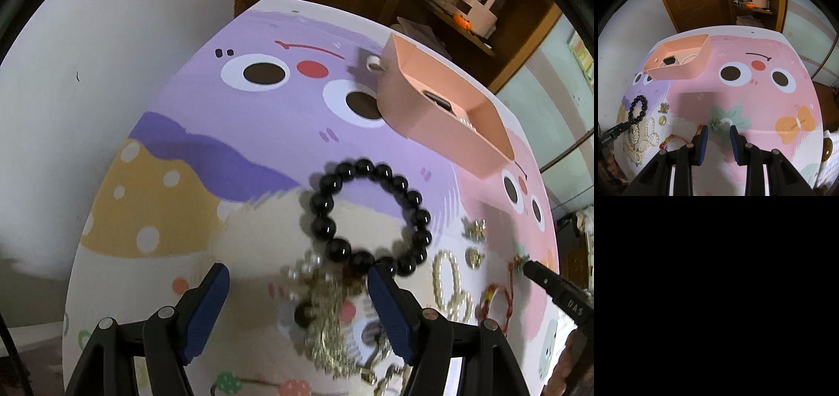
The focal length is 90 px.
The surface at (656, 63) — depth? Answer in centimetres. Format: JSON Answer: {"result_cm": 22.4}
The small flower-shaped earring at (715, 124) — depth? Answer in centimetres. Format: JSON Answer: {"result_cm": 14.5}
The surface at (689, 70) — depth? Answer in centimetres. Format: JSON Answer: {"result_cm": 16.7}
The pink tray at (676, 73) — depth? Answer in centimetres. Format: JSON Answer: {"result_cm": 17.6}
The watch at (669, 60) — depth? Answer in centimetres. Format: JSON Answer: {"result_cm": 21.0}
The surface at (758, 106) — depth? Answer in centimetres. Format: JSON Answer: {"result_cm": 14.7}
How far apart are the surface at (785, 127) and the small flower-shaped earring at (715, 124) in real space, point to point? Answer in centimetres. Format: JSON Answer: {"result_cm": 12.3}
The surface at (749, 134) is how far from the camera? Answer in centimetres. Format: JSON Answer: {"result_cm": 13.2}
